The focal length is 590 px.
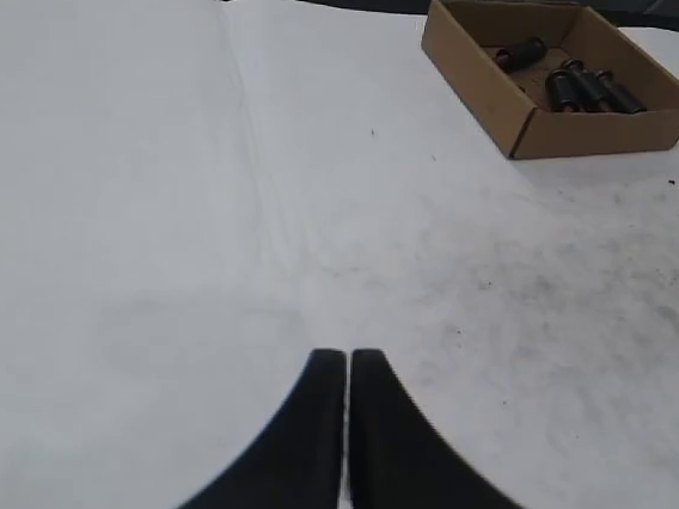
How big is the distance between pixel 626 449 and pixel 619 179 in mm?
206

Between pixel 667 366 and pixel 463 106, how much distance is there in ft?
0.720

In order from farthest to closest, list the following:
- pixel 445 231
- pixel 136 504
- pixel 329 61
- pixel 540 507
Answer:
1. pixel 329 61
2. pixel 445 231
3. pixel 540 507
4. pixel 136 504

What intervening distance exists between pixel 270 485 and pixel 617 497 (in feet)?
0.705

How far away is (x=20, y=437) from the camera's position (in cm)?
20.7

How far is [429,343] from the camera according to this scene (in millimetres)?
270

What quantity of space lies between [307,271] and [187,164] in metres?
0.096

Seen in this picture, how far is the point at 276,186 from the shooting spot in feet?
1.060

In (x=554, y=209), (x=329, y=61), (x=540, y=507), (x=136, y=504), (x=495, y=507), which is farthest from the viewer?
(x=329, y=61)

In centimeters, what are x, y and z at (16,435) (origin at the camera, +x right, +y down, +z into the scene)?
(-11.1, 6.2, 20.8)

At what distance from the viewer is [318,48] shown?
439 mm

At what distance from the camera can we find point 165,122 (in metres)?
0.344

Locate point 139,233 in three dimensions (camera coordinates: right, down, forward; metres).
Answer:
(-0.095, -0.010, 0.281)

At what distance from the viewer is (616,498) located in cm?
23.7

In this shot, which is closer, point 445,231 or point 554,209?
point 445,231

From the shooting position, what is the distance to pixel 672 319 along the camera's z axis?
31.4 centimetres

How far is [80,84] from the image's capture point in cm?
35.2

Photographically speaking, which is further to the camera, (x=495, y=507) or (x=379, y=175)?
(x=379, y=175)

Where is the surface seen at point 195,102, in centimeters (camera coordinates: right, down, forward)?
(-8.9, -9.4, 36.3)

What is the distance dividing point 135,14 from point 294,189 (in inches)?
8.12

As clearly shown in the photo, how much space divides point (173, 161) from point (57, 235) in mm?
76

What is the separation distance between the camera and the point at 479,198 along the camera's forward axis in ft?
1.156
